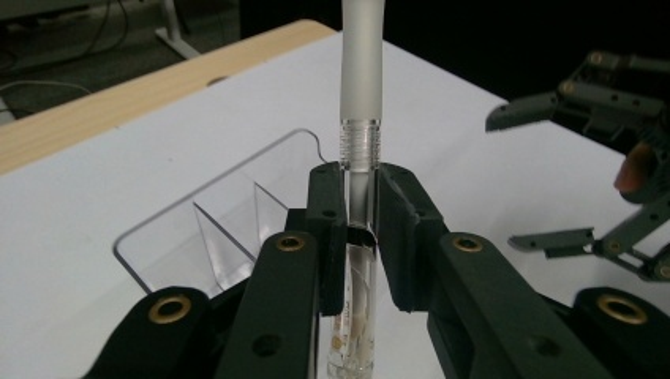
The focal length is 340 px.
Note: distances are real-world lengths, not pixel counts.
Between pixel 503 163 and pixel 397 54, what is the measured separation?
0.243 meters

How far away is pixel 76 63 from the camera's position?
1431mm

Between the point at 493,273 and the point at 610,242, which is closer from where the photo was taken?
the point at 493,273

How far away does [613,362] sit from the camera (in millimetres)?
53

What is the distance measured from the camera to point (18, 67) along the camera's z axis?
4.489ft

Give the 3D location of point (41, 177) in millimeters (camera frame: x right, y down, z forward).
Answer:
(-254, -11, 295)

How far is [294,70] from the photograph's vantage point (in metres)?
0.448

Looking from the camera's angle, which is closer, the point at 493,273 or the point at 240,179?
the point at 493,273

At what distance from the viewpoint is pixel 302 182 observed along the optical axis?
25.3 centimetres

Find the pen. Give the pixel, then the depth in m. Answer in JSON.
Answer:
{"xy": [361, 95], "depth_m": 0.103}

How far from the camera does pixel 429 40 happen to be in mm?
807

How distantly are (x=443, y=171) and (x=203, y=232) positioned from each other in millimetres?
255

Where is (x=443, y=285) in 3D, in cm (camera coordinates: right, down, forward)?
(2.3, 2.0, 7.1)

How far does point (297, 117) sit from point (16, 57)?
5.550ft

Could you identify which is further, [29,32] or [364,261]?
[29,32]

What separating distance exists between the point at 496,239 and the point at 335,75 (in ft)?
0.935

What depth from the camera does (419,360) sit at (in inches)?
9.24

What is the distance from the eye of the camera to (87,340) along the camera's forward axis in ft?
0.719
